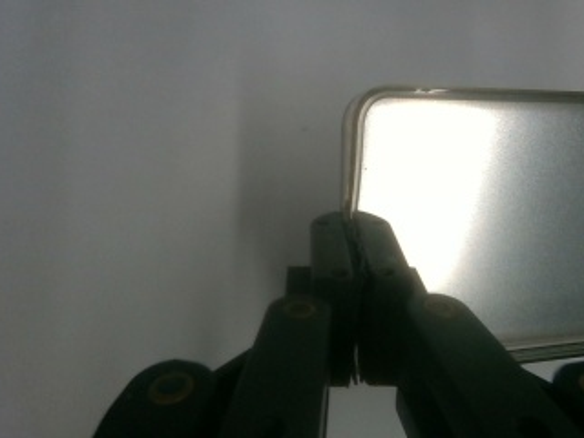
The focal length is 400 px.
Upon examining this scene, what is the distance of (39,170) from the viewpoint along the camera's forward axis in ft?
0.394

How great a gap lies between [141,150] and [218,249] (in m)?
0.040

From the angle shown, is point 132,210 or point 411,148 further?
point 132,210

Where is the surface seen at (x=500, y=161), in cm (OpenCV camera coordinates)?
(5.0, -1.4, 9.3)

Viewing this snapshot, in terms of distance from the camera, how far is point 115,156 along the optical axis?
0.418 ft

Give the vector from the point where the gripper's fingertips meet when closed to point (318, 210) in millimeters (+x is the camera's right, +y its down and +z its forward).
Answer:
(-4, -10, 38)

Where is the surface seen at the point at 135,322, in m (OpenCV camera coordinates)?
(-0.048, 0.032, 0.126)

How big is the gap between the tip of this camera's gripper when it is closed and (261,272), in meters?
0.040

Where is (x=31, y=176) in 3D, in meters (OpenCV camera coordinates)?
(-0.076, -0.013, 0.119)

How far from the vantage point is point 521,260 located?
3.85 inches

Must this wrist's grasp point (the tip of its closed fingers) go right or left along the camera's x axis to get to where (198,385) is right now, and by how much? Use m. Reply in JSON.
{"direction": "left", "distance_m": 0.028}

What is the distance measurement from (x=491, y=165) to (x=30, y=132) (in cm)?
12.8

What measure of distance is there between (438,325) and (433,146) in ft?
0.150

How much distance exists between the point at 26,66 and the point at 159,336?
0.091 m

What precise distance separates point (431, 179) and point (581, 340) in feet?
0.227

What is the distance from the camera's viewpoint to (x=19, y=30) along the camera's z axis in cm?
12.1

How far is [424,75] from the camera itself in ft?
0.569

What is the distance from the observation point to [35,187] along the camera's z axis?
0.392 ft

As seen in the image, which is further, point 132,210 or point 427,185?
point 132,210

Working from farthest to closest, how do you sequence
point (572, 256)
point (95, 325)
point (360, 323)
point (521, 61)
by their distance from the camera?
point (521, 61), point (95, 325), point (572, 256), point (360, 323)

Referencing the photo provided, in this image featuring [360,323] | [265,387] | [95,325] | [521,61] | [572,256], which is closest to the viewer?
[265,387]

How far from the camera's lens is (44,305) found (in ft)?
0.387

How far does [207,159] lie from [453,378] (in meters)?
0.108

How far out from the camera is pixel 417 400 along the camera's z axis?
0.063 m

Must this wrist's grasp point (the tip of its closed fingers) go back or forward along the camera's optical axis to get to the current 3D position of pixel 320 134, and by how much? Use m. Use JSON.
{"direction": "forward", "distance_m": 0.041}

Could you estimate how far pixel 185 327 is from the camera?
0.428ft

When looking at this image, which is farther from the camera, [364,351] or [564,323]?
[564,323]
